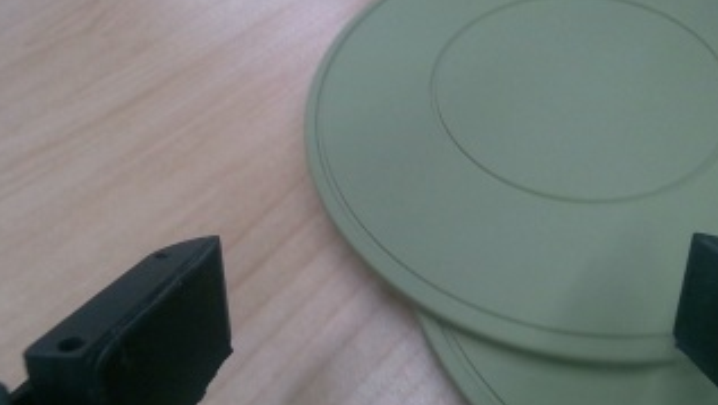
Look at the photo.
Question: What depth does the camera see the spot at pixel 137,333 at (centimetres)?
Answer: 6.5 centimetres

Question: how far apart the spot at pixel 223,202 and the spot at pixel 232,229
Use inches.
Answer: 0.4 inches

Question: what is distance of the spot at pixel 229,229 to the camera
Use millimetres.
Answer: 151 millimetres

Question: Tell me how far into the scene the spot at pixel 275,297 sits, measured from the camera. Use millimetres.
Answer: 136 millimetres

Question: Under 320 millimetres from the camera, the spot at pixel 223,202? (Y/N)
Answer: Y

